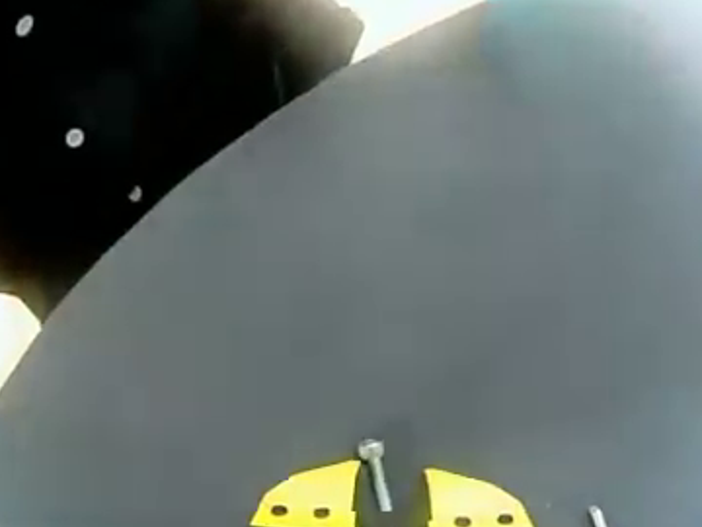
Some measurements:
Prompt: How far back from the lens is the small silver screw near [375, 475], in millimetres? Tell me briefly.
Response: Close to 121 millimeters.

Prompt: What is the depth value of the dark table near [576, 243], in millimetres? Tell me briefly.
Response: 133 millimeters from the camera.

Prompt: Quick check: how far is the small silver screw near [375, 475] from the dark table near [576, 243], in millimetres? Tell me briefly.
Response: Best guess: 107 millimeters.

Prompt: If I'm looking through this camera, how far away is the spot at [400, 332], in millimetres? Tell me briefly.
Response: Looks like 132 millimeters.

Prompt: Estimate the real-world distance between the spot at [211, 321] and the spot at [486, 393]. Answer in millimetres. Tell me briefly.
Response: roughly 97 millimeters

Prompt: Give the depth of the spot at [143, 430] relative to the camera. Answer in millimetres. Tell me briefly.
Response: Close to 133 millimeters.

Prompt: camera to the spot at [369, 110] distance pls
Answer in millimetres. Tell me briefly.
Response: It's roughly 153 millimeters from the lens.

